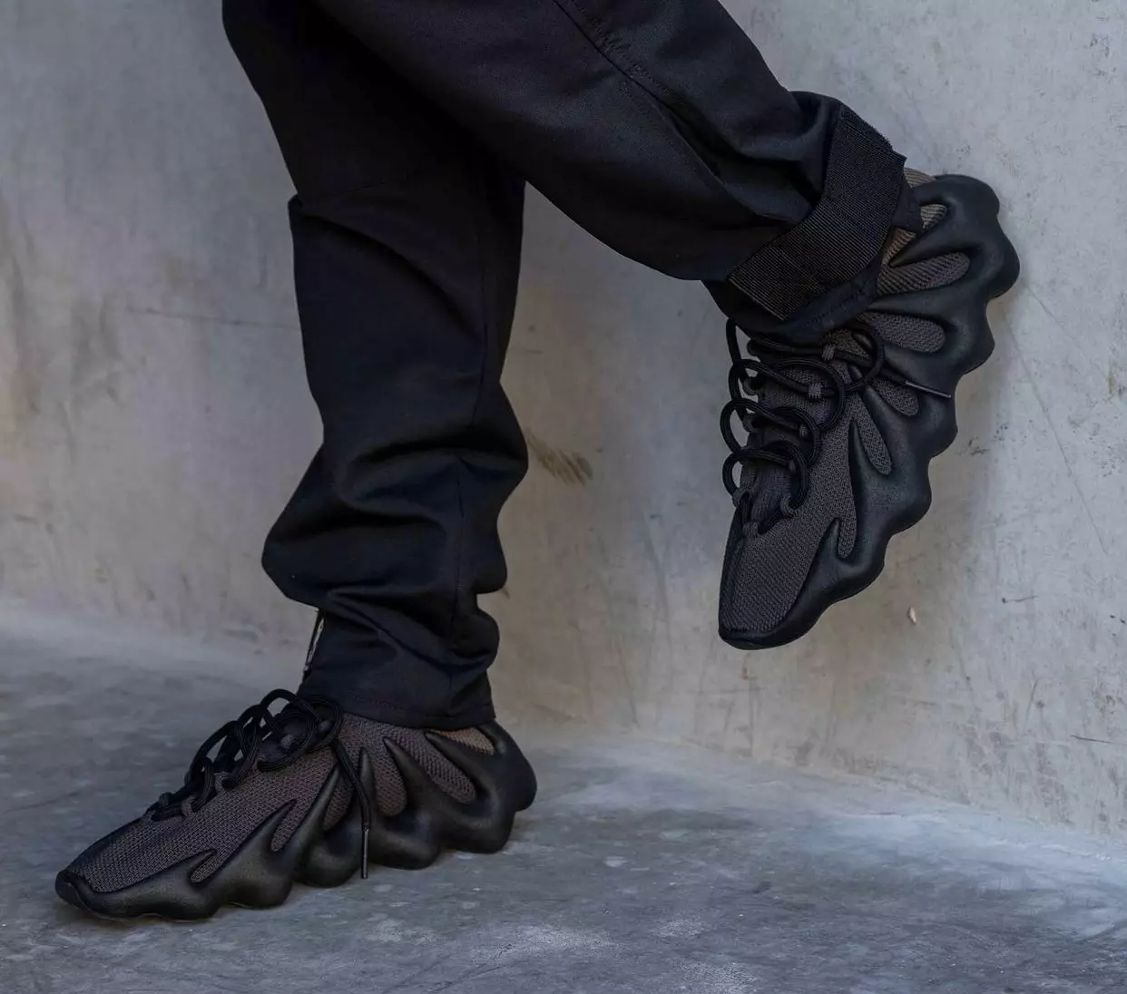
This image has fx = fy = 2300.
### Distance of the shoe lace at (267, 755) from the lens?
(A) 1.35m (B) 2.75m
A

### Distance of the dark gray mesh panel at (791, 546) from the lens?
(A) 1.36m (B) 0.82m
A

### Distance of the point at (1097, 687) from the lens?
(A) 0.76m (B) 0.40m (C) 1.43m
C

### Distance of the mesh upper at (828, 492) from the lens?
(A) 1.36m (B) 2.38m (C) 4.16m
A

### Distance of the spiked midsole at (336, 842) from the lens?
(A) 0.80m (B) 1.36m
B

### Distance of the black shoelace at (790, 416) from the lens?
(A) 4.14m (B) 1.38m (C) 2.39m (D) 0.80m
B

### How far apart, point to point, are the point at (592, 406) and the black sneaker at (302, 813)?
(A) 0.15m (B) 0.42m (C) 0.25m
B

### Tell me the distance between the camera and the black sneaker at (302, 813).
(A) 2.05m (B) 1.34m
B

